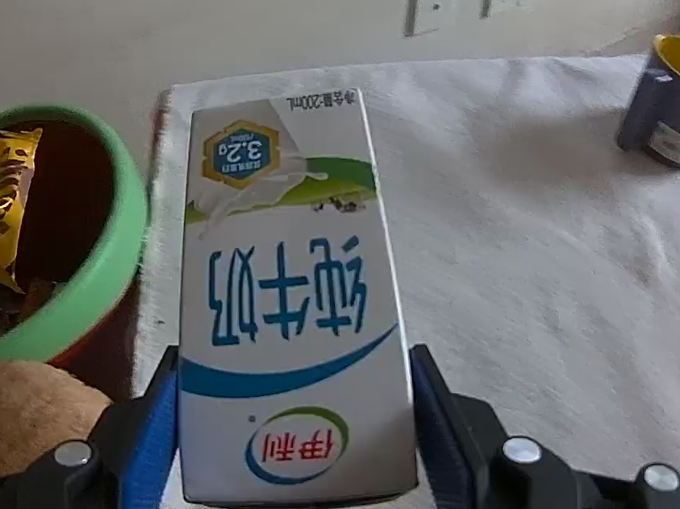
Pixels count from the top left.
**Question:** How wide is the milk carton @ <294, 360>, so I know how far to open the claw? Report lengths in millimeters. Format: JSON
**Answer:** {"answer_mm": 50}

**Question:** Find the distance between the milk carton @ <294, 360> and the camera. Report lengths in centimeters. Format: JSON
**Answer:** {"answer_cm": 10.5}

